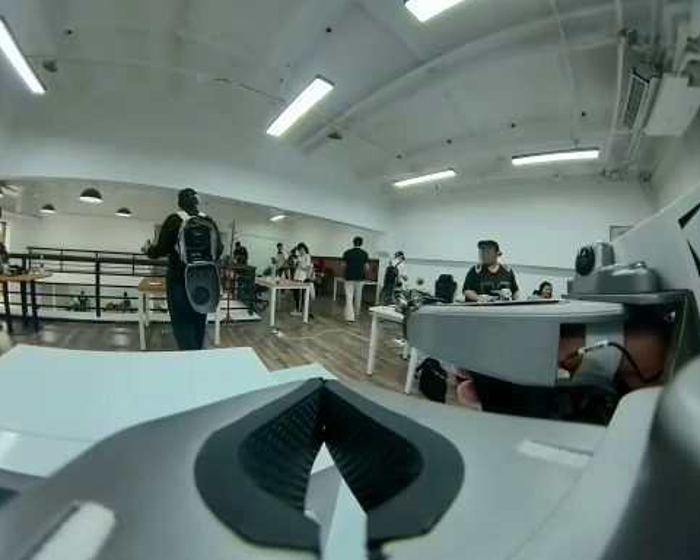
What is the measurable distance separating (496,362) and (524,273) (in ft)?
16.448

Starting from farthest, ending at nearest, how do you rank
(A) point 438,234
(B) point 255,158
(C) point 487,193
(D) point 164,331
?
(A) point 438,234 → (C) point 487,193 → (B) point 255,158 → (D) point 164,331

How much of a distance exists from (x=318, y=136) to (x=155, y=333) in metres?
4.087

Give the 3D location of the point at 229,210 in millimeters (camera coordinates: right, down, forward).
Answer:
(-2640, -1542, 4290)

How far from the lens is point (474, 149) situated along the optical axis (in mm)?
3386

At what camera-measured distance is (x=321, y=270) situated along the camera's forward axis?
5.749 metres

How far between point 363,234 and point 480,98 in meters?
4.228

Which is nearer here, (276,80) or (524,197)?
(276,80)

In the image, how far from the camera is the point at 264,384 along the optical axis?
27.6 cm

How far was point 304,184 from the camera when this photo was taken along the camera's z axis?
4249 mm

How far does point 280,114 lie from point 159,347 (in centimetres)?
308.8

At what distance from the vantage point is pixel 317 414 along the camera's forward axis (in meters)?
0.095

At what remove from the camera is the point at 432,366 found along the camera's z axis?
204.8 cm

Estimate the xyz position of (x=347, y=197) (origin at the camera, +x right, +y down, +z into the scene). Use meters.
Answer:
(-0.030, -1.941, 4.978)

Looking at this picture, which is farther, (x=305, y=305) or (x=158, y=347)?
(x=305, y=305)

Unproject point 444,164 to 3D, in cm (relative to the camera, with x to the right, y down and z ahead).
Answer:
(197.6, -236.0, 408.3)

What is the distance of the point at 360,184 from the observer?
5.157m

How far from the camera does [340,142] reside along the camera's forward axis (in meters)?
3.751

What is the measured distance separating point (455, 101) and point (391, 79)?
3.084ft

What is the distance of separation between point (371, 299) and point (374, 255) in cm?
126.5

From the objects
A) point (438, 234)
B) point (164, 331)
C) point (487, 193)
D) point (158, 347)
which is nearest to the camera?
point (158, 347)

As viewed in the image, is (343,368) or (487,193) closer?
(343,368)

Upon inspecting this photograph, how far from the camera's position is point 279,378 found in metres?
0.747
